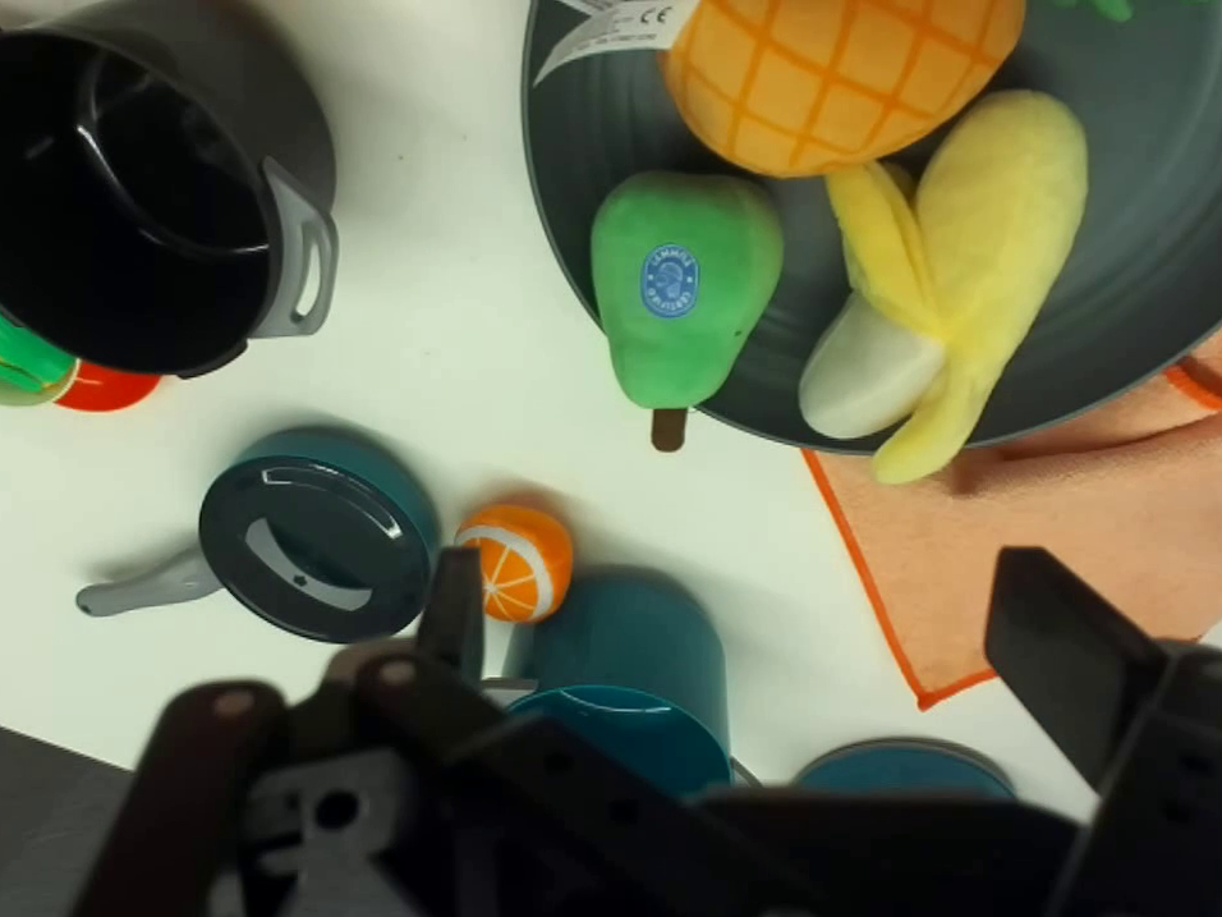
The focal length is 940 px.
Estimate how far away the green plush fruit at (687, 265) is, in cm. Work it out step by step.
True size ≈ 7.6 cm
Edges: (687, 175), (687, 407)
Size in the image = 407 - 175 = 232 px
Distance from the camera = focal length * true size / size in the image = 940 * 7.6 / 232 = 30.8 cm
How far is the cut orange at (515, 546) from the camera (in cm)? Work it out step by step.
True size ≈ 5.4 cm
Edges: (497, 505), (545, 615)
Size in the image = sqrt((545 - 497)^2 + (615 - 505)^2) = 120 px
Distance from the camera = focal length * true size / size in the image = 940 * 5.4 / 120 = 42.3 cm
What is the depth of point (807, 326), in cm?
36.3
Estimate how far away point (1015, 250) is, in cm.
28.4
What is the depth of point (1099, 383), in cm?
33.0
